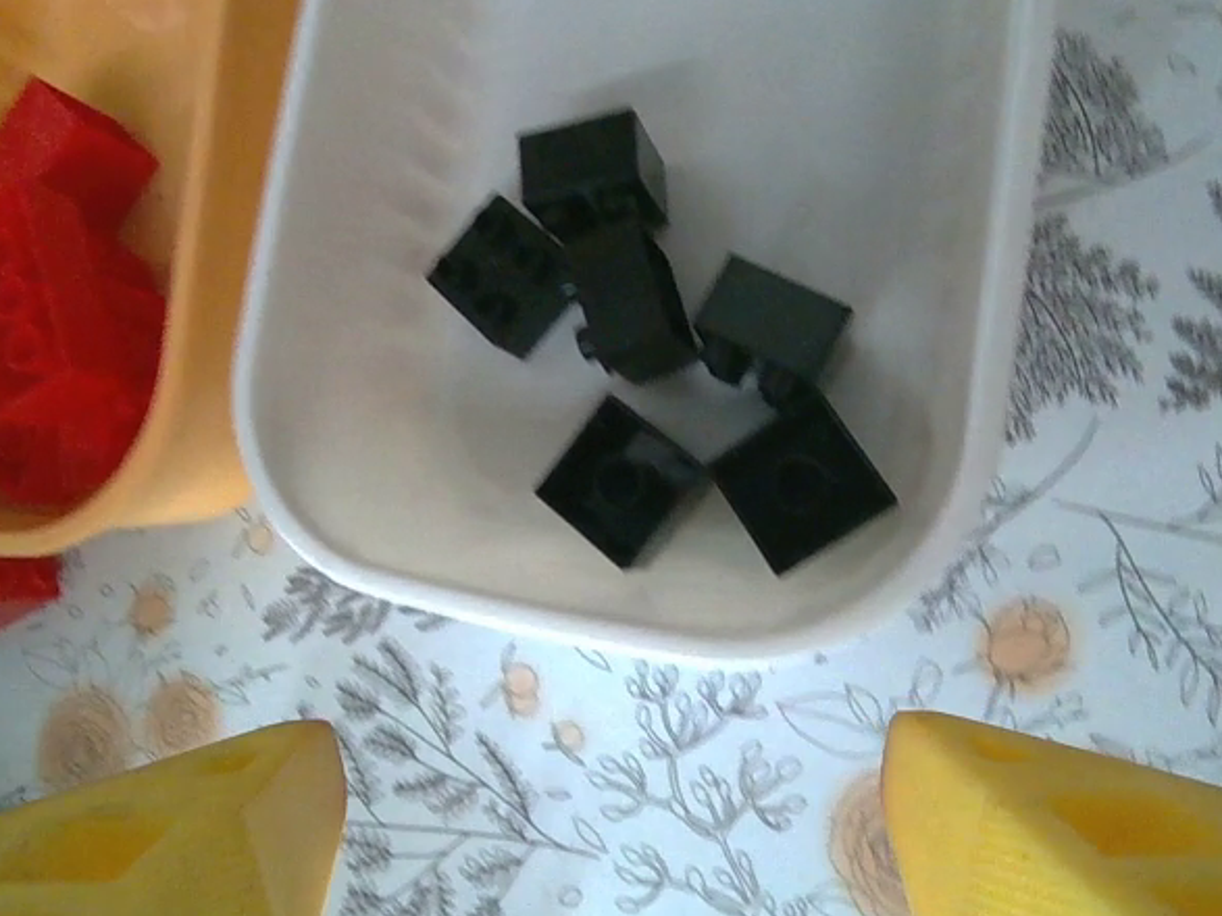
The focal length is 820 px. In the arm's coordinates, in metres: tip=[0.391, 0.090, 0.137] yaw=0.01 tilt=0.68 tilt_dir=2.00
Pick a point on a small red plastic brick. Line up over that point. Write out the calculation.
Small red plastic brick: at (53, 142)
Where the gripper would land: (761, 664)
Offset right in the image ≈ -0.211 m
Offset up in the image ≈ 0.164 m
Image right, in the arm's axes = (cos(yaw), sin(yaw)) = (cos(0.01), sin(0.01)) = (1.000, 0.010)
Image up, in the arm's axes = (-sin(yaw), cos(yaw)) = (-0.010, 1.000)
Move = offset right × image right + offset up × image up = -0.211 × (1.000, 0.010) + 0.164 × (-0.010, 1.000) = (-0.213, 0.162) m
Target = tip + move = (0.391, 0.090) + (-0.213, 0.162) = (0.178, 0.252) m
Length of the move = √((-0.213)² + 0.162²) = 0.268 m
Lined up to begin with (within 0.02 m)? 0.268 ≥ 0.02, so no
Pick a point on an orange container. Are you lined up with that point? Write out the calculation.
Orange container: at (169, 38)
Where the gripper would land: (761, 664)
Offset right in the image ≈ -0.201 m
Offset up in the image ≈ 0.219 m
Image right, in the arm's axes = (cos(yaw), sin(yaw)) = (cos(0.01), sin(0.01)) = (1.000, 0.010)
Image up, in the arm's axes = (-sin(yaw), cos(yaw)) = (-0.010, 1.000)
Move = offset right × image right + offset up × image up = -0.201 × (1.000, 0.010) + 0.219 × (-0.010, 1.000) = (-0.203, 0.217) m
Target = tip + move = (0.391, 0.090) + (-0.203, 0.217) = (0.188, 0.307) m
Length of the move = √((-0.203)² + 0.217²) = 0.297 m
Lined up (within 0.02 m)? 0.297 ≥ 0.02, so no
